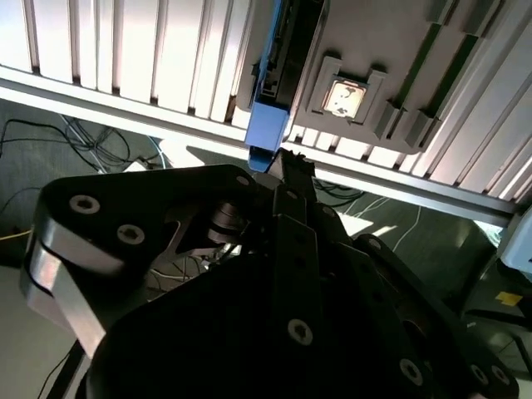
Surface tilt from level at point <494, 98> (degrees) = 0
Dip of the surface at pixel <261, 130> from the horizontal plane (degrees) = 2
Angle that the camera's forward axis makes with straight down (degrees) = 34
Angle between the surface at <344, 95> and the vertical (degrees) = 87
